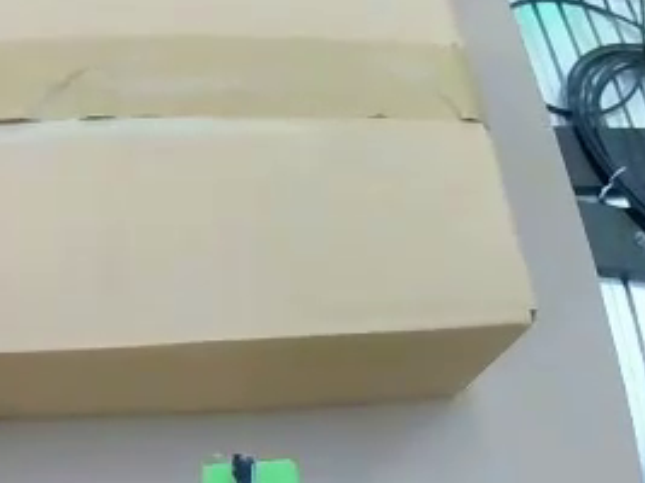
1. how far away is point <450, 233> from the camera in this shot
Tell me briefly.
391 mm.
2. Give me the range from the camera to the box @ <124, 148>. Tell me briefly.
That's 376 mm.
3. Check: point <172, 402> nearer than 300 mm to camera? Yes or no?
no
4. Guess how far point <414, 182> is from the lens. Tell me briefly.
Roughly 399 mm from the viewpoint.
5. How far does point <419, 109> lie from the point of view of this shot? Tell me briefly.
417 mm.
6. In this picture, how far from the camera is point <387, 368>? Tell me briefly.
409 mm, roughly.
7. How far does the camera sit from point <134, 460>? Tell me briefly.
Roughly 417 mm from the viewpoint.
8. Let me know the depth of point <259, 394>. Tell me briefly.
Estimated at 419 mm.
